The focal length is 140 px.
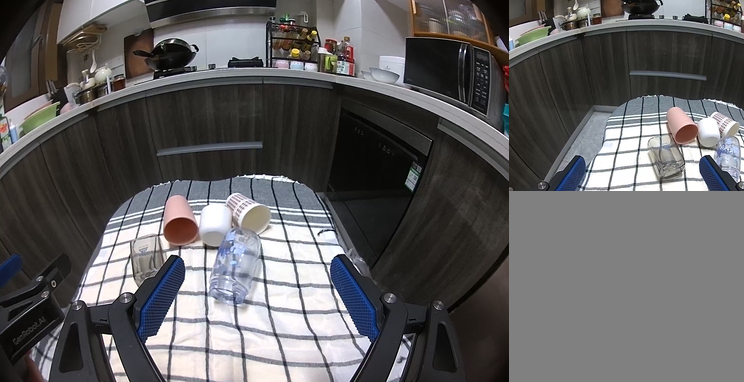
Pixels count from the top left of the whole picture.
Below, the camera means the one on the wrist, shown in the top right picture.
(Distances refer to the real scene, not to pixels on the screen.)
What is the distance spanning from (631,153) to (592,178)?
12.5 cm

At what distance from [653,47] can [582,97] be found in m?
0.688

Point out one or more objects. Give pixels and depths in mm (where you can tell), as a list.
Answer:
- white cup [708, 131]: 310 mm
- patterned paper cup [726, 123]: 320 mm
- pink cup [681, 125]: 327 mm
- square clear glass [665, 160]

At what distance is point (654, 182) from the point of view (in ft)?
0.866

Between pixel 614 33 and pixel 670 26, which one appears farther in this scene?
pixel 614 33

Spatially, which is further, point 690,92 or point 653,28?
point 690,92

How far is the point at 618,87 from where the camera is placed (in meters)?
1.163

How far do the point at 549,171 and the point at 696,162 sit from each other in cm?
87.2

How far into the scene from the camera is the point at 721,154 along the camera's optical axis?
0.802 ft

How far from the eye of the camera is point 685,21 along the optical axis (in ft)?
2.467

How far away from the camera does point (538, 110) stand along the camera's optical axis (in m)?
0.681

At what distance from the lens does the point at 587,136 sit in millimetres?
1104

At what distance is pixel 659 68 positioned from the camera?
99.2 cm

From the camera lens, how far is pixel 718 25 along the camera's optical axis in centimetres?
90.5

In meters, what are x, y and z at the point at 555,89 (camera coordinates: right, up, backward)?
(-0.464, 0.053, -0.822)

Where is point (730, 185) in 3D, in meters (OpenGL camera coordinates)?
(0.062, -0.052, -0.051)

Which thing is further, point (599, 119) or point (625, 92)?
point (599, 119)

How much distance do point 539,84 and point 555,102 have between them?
187 mm
